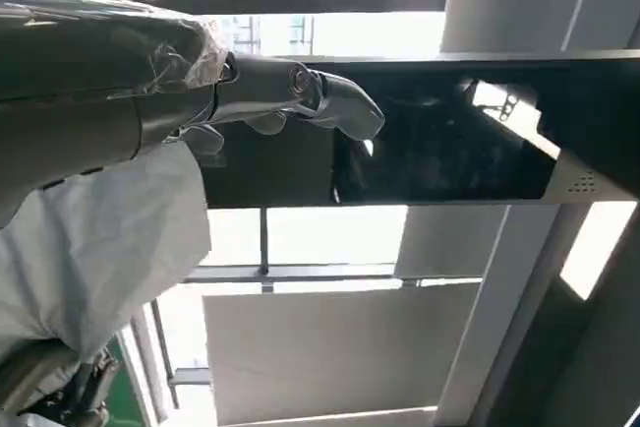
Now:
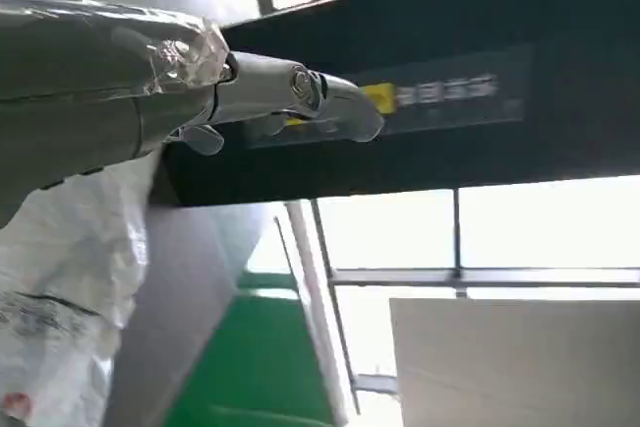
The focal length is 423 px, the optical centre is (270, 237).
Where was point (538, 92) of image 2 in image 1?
[234, 146]
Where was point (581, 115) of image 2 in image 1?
[259, 163]
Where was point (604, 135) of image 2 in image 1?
[272, 177]
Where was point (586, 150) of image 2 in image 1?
[264, 185]
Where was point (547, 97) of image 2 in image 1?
[239, 150]
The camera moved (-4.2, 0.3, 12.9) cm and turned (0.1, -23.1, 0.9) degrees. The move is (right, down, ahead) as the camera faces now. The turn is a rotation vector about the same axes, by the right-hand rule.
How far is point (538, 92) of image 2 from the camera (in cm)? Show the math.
Match in image 1: (234, 146)
Lens distortion: small
Corrected for the turn = (234, 146) rotated by (-0.1, 23.1, -0.9) degrees = (408, 142)
Shift in x = 408 - 538 = -130 px
Pixels from centre = 408 - 270 = 138 px
Depth = (focal length * move right - pixels from centre * move ahead) / shift = (423 * (-4.2) - 138 * 12.9) / (-130) = (-1776.6 - 1780.2) / (-130) = -3556.8 / (-130) = 27.4 cm
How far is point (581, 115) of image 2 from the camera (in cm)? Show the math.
Match in image 1: (259, 163)
Lens distortion: small
Corrected for the turn = (259, 163) rotated by (-0.1, 23.1, -0.9) degrees = (436, 157)
Shift in x = 436 - 581 = -145 px
Pixels from centre = 436 - 270 = 166 px
Depth = (focal length * move right - pixels from centre * move ahead) / shift = (423 * (-4.2) - 166 * 12.9) / (-145) = (-1776.6 - 2141.4) / (-145) = -3918 / (-145) = 27.0 cm
